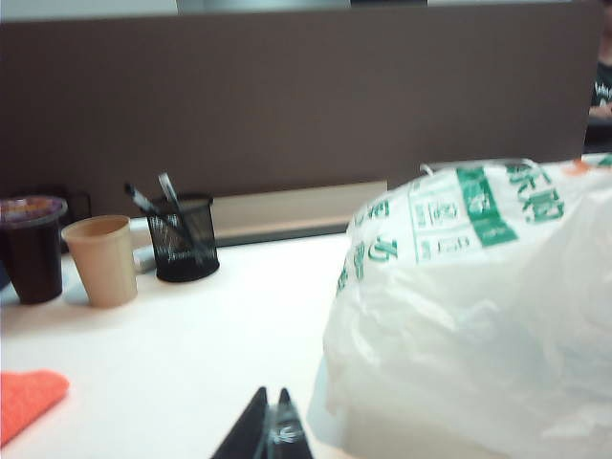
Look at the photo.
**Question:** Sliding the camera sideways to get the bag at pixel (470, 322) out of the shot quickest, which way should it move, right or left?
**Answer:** left

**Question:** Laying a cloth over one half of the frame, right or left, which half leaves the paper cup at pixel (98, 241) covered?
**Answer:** left

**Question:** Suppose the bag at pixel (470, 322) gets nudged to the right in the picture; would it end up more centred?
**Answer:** no

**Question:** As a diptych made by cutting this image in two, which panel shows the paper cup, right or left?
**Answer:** left

